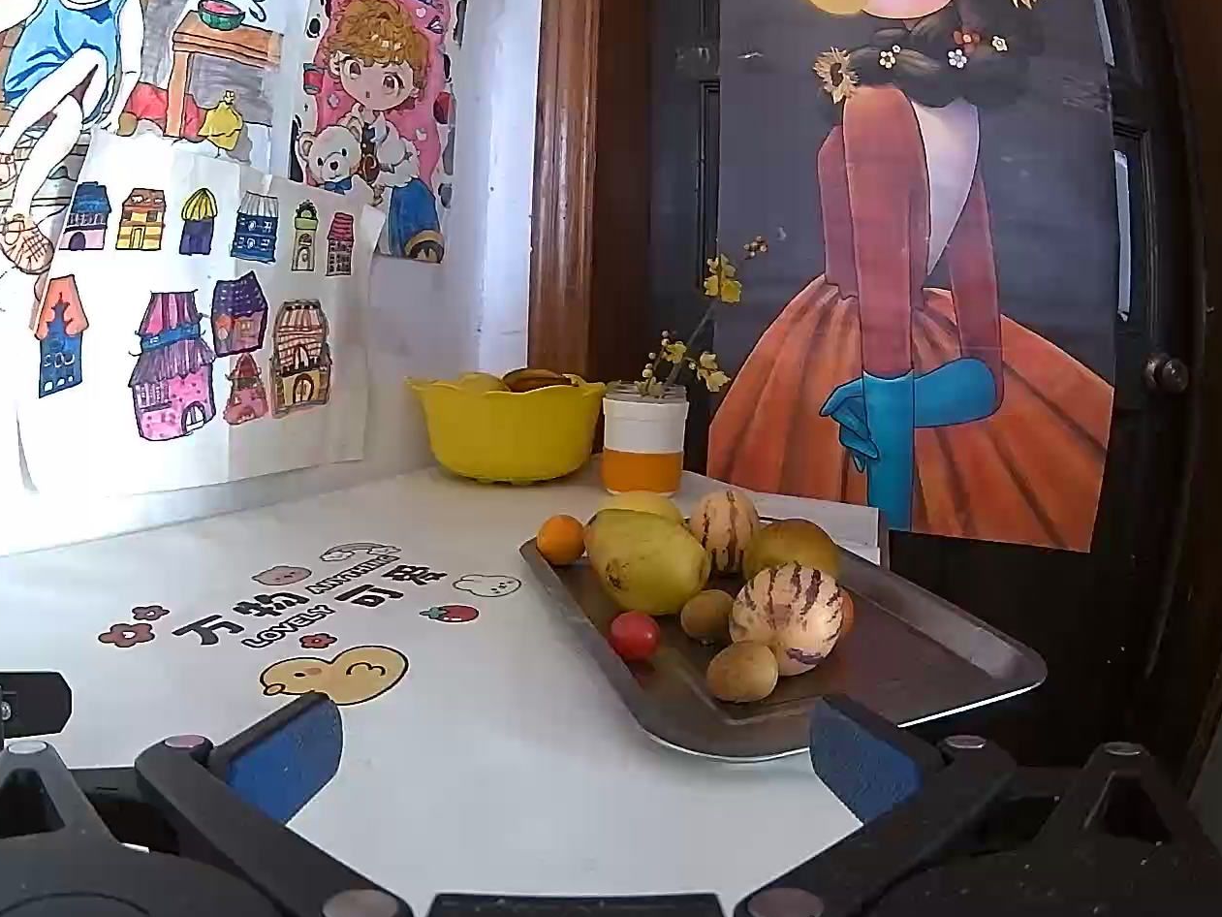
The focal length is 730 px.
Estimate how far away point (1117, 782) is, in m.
0.068
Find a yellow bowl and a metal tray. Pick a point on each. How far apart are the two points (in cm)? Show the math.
Yellow bowl: at (488, 431), depth ≈ 68.2 cm
Metal tray: at (914, 659), depth ≈ 32.1 cm
Gap in the image plane ≈ 29.1 cm
Depth gap = 68.2 − 32.1 = 36.1 cm
Total distance = √(gap in the image plane² + depth gap²) = √(29.1² + 36.1²) = 46.4 cm
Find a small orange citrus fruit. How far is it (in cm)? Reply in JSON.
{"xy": [558, 536], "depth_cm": 47.4}
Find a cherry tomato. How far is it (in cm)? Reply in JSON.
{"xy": [634, 633], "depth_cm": 33.3}
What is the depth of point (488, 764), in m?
0.250
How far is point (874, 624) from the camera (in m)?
0.365
